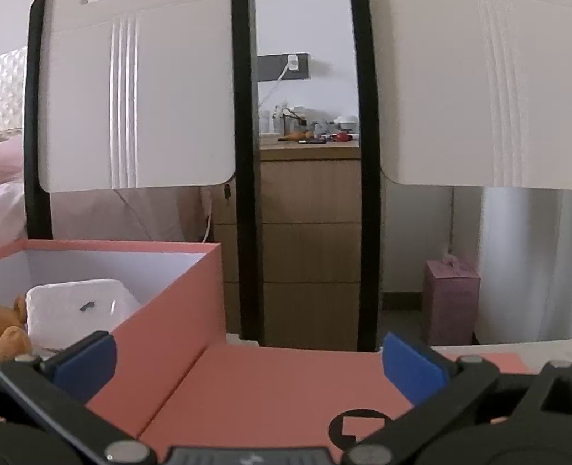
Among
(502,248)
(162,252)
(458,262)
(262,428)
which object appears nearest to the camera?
(262,428)

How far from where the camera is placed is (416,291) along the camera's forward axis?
4.439 feet

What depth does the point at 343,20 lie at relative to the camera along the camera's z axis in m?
1.204

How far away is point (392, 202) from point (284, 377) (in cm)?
108.4

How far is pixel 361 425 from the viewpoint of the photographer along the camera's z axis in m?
0.268

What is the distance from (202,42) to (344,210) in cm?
56.2

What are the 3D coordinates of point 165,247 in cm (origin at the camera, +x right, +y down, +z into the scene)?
(-13.9, 1.7, 46.5)

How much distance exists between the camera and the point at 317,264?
0.960 metres

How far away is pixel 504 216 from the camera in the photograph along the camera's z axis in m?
0.866

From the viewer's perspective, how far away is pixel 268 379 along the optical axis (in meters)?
0.336

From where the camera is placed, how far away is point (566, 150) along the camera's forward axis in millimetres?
392

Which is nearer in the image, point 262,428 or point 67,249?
point 262,428

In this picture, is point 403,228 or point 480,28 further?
point 403,228

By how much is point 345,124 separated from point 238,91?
889 mm

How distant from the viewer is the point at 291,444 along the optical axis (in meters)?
0.253

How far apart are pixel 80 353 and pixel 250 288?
375mm

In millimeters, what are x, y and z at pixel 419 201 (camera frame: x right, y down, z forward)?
(448, -102, 1327)

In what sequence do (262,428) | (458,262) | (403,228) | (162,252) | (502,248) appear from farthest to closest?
(403,228)
(458,262)
(502,248)
(162,252)
(262,428)

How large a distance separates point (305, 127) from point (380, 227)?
2.955 feet

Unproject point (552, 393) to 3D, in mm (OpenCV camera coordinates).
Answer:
(60, 35, 72)

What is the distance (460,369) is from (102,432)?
7.9 centimetres

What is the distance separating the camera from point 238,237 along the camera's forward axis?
18.21 inches

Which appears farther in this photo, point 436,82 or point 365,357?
point 436,82
